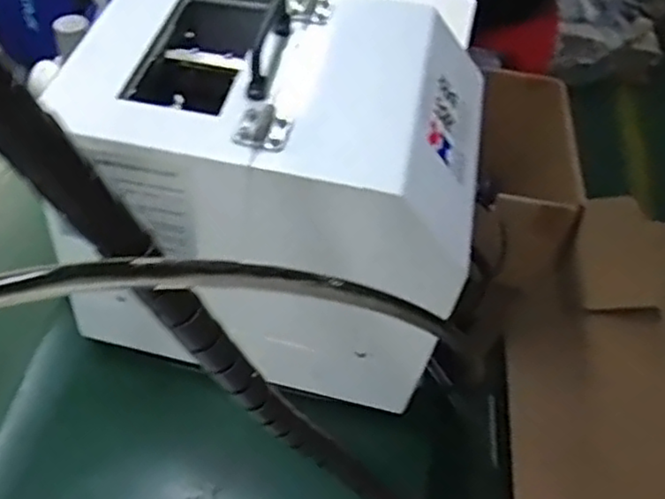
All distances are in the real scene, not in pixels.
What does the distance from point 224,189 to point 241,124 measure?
4.8cm

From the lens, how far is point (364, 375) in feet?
2.043

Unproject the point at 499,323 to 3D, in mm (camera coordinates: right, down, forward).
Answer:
(351, 167, 1541)

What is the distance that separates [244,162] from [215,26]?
9.35 inches

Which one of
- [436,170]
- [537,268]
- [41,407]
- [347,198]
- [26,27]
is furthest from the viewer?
[537,268]

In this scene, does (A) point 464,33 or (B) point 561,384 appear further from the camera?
(B) point 561,384

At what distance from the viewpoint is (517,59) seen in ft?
6.844

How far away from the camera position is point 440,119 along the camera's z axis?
0.544 metres

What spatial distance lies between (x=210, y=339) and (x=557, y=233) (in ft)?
3.949

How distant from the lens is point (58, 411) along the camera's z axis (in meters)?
0.581

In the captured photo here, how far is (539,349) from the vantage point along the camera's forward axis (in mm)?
1595

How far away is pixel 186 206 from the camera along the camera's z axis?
19.31 inches

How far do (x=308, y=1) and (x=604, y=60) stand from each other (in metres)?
2.137

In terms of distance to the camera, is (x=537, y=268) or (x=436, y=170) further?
(x=537, y=268)

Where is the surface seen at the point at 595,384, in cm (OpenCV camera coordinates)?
(58.1, 31.4, 163.0)

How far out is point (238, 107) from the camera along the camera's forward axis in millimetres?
490

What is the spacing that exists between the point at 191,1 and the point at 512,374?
44.49 inches

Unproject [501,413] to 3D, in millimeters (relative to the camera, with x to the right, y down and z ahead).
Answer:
(342, 349, 1464)

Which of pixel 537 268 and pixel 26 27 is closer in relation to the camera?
pixel 26 27

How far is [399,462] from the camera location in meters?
0.650

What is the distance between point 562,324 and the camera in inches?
64.57

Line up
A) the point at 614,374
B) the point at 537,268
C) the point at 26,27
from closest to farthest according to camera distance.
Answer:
1. the point at 26,27
2. the point at 537,268
3. the point at 614,374

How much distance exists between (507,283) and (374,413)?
0.885 m
